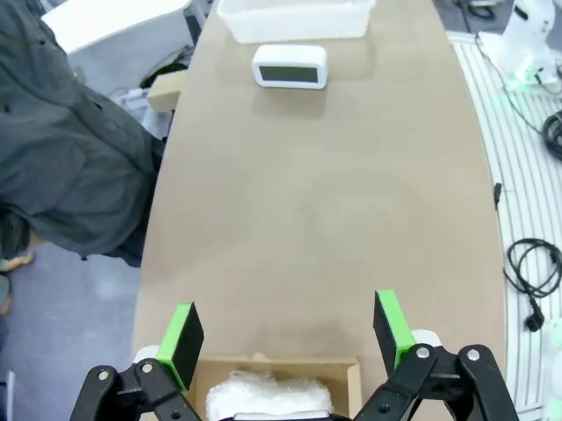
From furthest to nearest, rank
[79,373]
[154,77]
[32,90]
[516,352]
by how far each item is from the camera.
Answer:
[154,77] → [79,373] → [516,352] → [32,90]

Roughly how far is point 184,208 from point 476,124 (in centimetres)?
55.2

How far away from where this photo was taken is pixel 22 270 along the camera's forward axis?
171.2cm

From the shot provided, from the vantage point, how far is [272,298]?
46.4cm

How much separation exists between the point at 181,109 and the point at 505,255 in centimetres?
73.5

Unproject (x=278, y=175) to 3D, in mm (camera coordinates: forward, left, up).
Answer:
(529, 8, 66)

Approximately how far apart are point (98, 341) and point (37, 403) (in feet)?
2.742

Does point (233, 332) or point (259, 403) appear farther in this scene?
point (233, 332)

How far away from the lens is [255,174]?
537mm

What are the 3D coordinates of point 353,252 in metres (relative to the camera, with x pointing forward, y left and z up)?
(0.467, -0.104, -0.054)

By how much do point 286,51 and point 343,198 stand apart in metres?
0.289

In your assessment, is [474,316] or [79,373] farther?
[79,373]

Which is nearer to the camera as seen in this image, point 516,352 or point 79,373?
point 516,352

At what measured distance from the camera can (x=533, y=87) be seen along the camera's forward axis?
64.3 cm

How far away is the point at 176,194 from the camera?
21.69 inches

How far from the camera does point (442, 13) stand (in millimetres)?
1776

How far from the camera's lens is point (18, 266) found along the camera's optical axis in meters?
1.706

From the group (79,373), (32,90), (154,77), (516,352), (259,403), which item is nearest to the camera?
(259,403)

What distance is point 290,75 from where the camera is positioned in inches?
21.88

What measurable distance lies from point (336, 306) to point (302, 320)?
5.4 cm

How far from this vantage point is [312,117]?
1.828 ft

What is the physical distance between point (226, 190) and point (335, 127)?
0.715ft

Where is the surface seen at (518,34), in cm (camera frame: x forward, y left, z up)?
(56.0, -60.1, 46.4)
